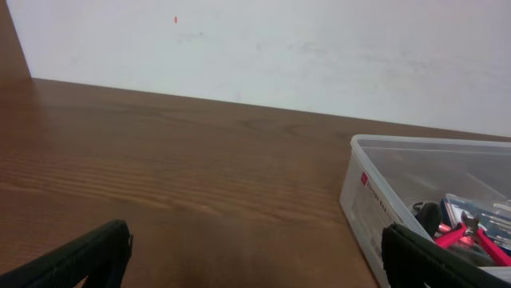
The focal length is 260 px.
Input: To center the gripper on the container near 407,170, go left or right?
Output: Right
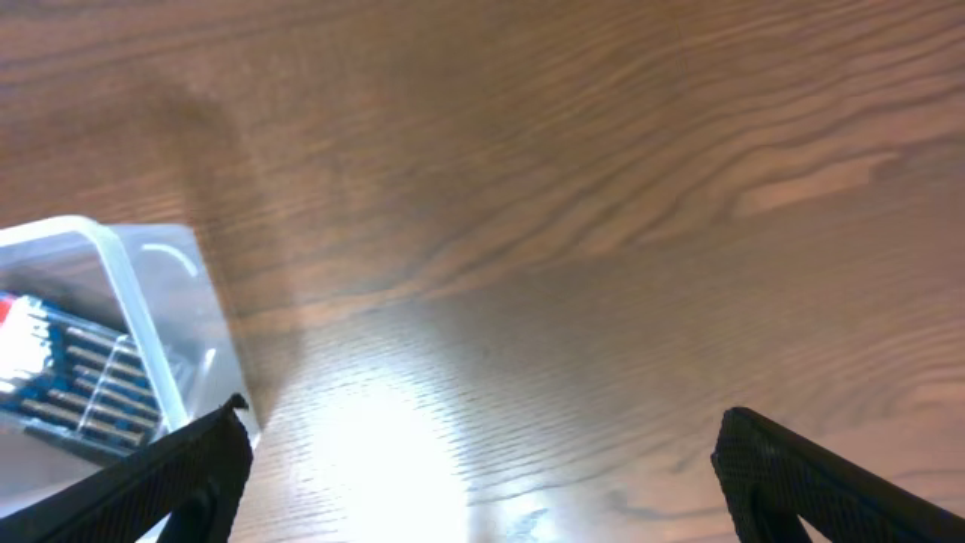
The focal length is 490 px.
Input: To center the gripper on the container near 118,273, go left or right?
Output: Left
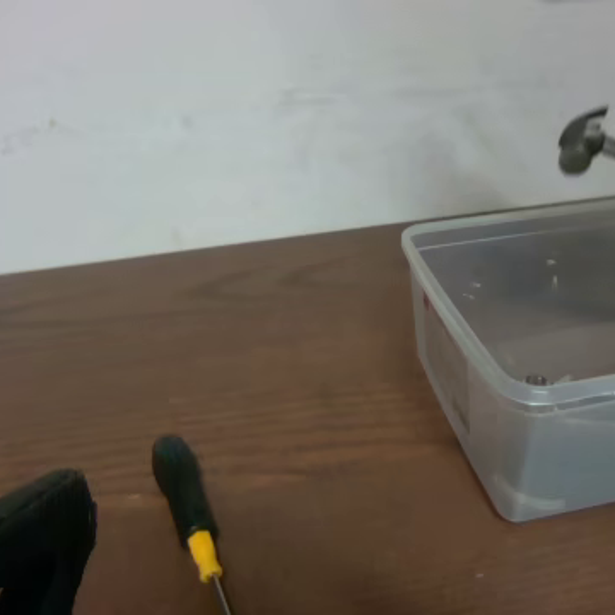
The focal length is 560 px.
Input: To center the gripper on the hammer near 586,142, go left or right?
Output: Right
